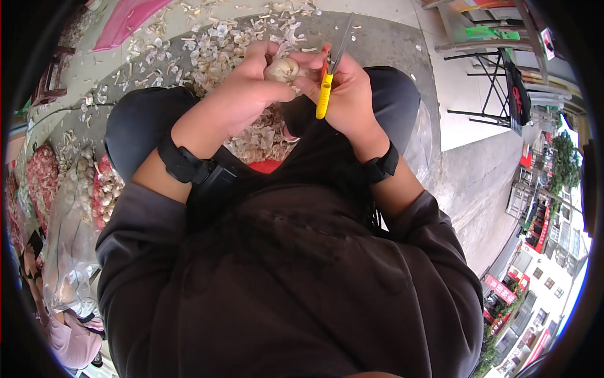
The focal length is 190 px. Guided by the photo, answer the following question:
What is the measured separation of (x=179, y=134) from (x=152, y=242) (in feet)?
0.432

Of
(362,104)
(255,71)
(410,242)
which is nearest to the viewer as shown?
(255,71)

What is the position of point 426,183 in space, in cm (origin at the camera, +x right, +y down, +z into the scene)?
(76.8, -3.0, 101.4)

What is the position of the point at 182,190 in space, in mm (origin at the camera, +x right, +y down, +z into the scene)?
(-149, 3, 211)

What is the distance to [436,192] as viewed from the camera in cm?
109.1

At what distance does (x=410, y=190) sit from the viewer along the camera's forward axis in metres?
0.266

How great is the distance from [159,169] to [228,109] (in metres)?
0.103

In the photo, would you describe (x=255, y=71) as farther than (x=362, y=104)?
No

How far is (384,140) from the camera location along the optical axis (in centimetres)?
25.0

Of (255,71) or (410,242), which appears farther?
(410,242)

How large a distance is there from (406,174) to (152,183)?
346 mm

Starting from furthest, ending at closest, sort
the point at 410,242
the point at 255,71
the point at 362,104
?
1. the point at 410,242
2. the point at 362,104
3. the point at 255,71

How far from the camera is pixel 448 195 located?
1168 millimetres

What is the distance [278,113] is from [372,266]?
619mm

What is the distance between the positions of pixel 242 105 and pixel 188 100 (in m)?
0.163

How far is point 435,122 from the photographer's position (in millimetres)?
906

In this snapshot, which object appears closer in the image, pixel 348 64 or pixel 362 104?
pixel 348 64

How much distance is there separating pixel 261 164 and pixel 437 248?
61.1 centimetres

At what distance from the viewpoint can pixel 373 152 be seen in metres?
0.252

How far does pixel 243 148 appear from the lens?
2.127ft

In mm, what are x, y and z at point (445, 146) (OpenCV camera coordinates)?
(934, -268, 980)

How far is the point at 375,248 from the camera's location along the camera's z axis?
0.606 feet

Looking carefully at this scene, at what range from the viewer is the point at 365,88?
20.3 cm
